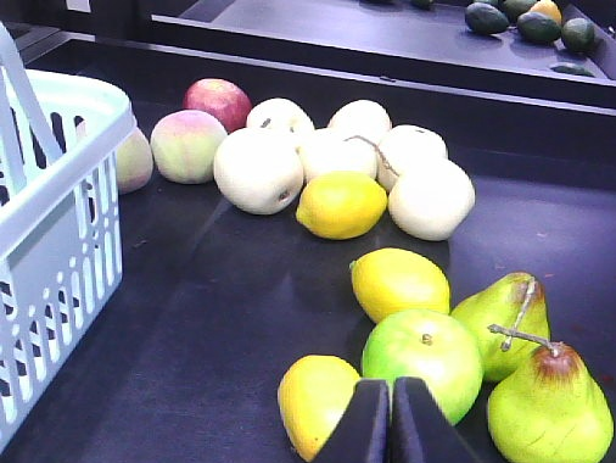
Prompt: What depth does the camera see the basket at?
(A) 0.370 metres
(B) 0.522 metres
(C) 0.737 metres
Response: (A) 0.370 metres

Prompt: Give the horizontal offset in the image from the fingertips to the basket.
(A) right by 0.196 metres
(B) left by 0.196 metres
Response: (B) left by 0.196 metres

